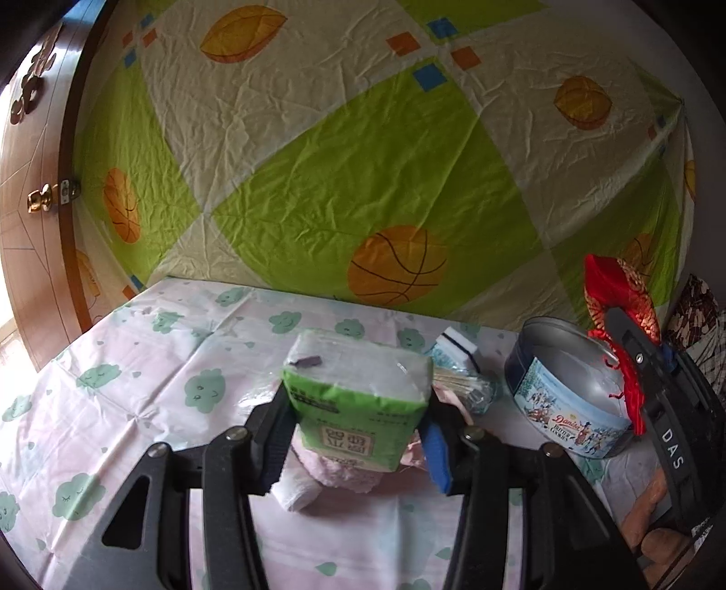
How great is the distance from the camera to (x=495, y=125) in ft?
0.953

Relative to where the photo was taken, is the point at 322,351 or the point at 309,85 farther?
the point at 309,85

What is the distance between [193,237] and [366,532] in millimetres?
479

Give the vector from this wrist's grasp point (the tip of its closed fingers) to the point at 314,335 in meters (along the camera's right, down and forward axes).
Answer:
(-0.014, -0.026, -0.032)

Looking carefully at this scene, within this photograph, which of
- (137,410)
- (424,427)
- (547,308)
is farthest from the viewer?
(547,308)

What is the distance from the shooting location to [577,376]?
353mm

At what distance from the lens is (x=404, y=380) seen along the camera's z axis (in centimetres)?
8.7

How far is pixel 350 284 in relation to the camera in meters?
0.440

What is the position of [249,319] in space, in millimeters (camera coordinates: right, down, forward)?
(-156, 13, 393)

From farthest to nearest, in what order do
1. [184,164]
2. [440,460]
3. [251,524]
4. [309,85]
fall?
1. [184,164]
2. [309,85]
3. [440,460]
4. [251,524]

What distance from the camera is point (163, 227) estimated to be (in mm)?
404

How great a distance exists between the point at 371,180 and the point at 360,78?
154 mm

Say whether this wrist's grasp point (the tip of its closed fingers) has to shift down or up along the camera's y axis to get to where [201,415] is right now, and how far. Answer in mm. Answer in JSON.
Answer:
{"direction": "down", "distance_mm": 65}

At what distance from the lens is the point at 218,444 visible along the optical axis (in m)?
0.066

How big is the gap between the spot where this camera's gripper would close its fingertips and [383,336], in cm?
27.8

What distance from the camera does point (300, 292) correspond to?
46.5 centimetres

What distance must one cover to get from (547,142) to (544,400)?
36.9cm

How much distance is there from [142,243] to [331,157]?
1.376 feet

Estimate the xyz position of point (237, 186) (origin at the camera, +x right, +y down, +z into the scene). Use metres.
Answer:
(-0.174, -0.185, 0.358)

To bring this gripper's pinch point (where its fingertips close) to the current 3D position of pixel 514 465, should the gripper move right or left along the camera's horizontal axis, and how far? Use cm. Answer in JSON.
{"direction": "right", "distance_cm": 4.8}

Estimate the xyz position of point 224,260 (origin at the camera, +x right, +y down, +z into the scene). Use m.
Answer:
(-0.221, -0.085, 0.432)

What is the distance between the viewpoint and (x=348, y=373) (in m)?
0.088

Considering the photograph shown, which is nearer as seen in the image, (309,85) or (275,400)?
(275,400)

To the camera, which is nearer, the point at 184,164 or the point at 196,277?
the point at 184,164

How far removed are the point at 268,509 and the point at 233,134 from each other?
17.75 inches

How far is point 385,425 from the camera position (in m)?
0.090

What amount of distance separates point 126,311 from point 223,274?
19.2 centimetres
